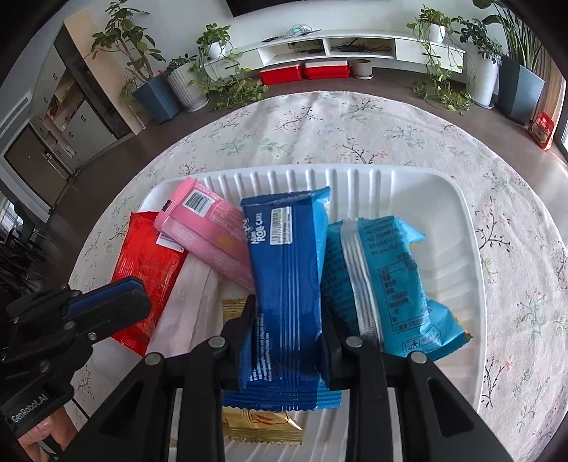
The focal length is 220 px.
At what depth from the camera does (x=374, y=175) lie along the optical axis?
138 millimetres

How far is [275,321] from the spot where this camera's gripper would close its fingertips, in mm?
39

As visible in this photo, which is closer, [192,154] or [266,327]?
[266,327]

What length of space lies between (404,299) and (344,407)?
2.86 inches

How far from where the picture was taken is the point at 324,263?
0.359 feet

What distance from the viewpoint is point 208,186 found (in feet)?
0.590

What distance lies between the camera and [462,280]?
0.093 m

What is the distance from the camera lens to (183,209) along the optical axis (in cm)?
14.9

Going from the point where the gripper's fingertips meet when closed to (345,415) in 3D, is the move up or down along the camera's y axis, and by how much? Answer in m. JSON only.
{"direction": "down", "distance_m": 0.061}

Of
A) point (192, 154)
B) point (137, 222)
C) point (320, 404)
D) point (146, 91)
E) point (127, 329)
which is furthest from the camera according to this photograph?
point (146, 91)

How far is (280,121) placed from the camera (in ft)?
0.795

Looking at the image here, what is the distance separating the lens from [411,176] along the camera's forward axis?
0.423ft

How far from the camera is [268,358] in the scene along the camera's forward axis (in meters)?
0.084

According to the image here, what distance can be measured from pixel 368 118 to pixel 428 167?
9.9 cm

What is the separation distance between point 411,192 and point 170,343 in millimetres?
199

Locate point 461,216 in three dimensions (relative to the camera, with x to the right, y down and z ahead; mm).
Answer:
(111, -19, 103)

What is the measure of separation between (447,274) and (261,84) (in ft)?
6.544

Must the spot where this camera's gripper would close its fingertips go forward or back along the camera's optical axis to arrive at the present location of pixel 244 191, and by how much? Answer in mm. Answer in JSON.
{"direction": "forward", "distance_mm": 46}

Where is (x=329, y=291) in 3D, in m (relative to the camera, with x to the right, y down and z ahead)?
(0.022, 0.022, 0.103)

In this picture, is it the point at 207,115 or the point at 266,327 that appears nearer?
the point at 266,327

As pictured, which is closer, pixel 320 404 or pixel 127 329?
pixel 320 404

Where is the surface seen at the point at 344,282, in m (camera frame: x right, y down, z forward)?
(0.028, 0.017, 0.099)

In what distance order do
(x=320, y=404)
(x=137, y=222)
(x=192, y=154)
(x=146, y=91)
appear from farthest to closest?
(x=146, y=91) → (x=192, y=154) → (x=137, y=222) → (x=320, y=404)

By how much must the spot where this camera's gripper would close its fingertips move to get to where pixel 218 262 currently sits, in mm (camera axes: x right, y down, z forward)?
(-45, -26, 8)

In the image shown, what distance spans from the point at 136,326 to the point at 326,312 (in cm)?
13.8

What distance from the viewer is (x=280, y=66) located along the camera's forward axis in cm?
132.1

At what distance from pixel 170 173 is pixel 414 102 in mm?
1469
